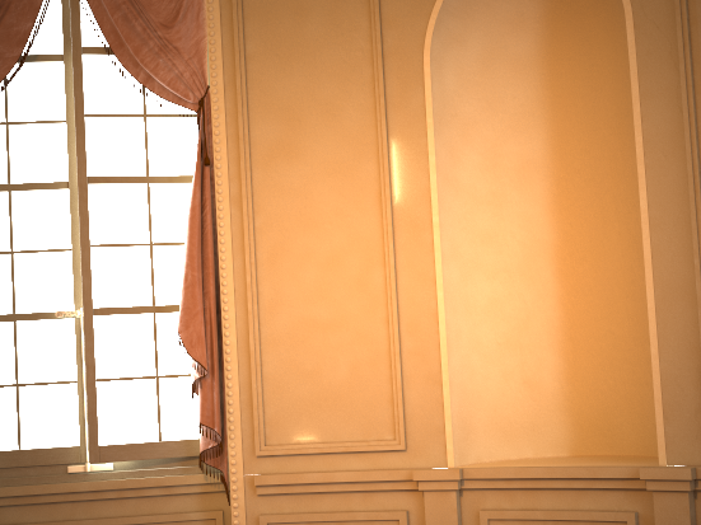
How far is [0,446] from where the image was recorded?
17.4ft

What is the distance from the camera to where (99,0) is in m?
5.35

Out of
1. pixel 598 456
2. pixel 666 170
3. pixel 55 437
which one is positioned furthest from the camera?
pixel 55 437

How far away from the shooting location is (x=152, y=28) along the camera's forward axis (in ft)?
17.6

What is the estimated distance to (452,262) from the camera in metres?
4.98

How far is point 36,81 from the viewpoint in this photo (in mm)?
5505

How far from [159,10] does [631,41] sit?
2211 mm

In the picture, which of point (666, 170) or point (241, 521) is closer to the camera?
point (666, 170)

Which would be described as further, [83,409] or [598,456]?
[83,409]

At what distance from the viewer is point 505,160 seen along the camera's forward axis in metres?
5.18

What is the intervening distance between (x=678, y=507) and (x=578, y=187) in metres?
1.56

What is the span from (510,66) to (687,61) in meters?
1.08

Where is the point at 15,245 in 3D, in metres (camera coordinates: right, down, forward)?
(-1.59, -0.08, 5.42)

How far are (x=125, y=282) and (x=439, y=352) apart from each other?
5.09 feet

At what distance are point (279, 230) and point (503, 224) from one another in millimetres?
1021

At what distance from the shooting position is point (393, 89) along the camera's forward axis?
5055 millimetres

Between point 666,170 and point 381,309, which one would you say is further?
point 381,309

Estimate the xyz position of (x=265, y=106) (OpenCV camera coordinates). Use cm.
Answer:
(-39, -72, 523)

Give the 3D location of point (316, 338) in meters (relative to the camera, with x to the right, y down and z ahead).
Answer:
(-0.15, 0.35, 5.08)

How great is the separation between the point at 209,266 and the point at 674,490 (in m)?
2.26

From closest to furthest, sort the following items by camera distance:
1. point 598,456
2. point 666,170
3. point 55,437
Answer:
point 666,170
point 598,456
point 55,437

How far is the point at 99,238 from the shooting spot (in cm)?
534

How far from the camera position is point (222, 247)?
17.1 feet
